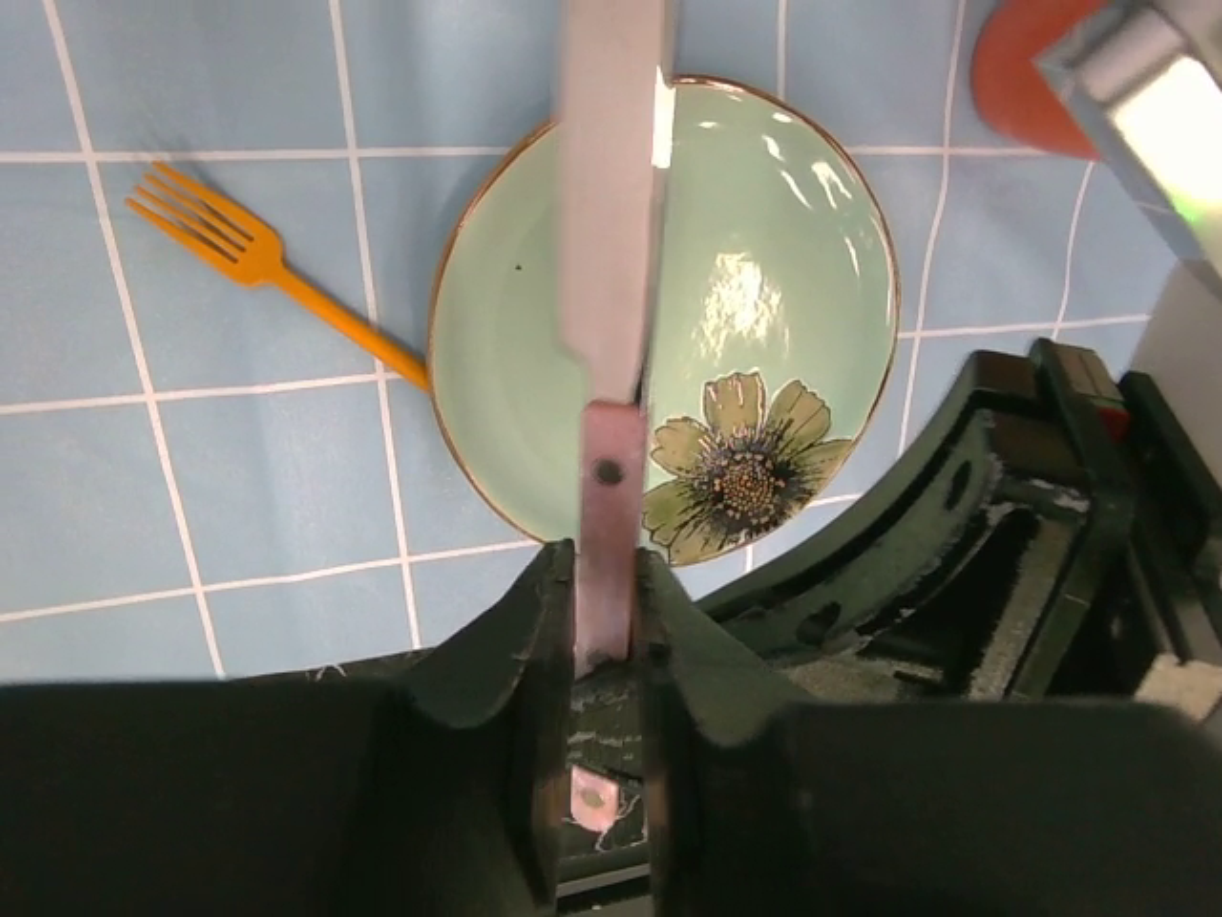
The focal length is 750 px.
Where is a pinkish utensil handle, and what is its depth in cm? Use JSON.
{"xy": [613, 428], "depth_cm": 12.4}
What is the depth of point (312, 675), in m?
0.33
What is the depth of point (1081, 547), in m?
0.09
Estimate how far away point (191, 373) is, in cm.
27.3
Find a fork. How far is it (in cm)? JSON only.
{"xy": [214, 228], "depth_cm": 25.6}
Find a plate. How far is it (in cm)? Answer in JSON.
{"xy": [778, 306], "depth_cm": 32.1}
